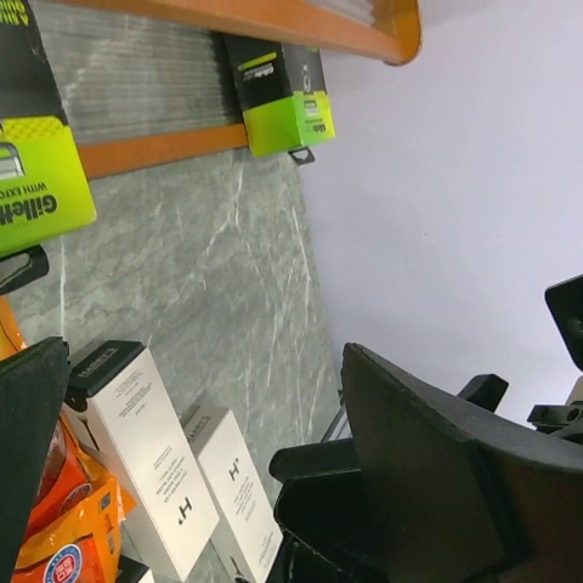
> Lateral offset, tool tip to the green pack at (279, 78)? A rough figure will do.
5 centimetres right
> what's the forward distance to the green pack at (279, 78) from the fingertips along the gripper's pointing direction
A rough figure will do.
roughly 34 centimetres
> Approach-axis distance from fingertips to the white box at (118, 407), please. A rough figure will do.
roughly 5 centimetres
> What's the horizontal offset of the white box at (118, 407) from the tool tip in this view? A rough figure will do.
6 centimetres left
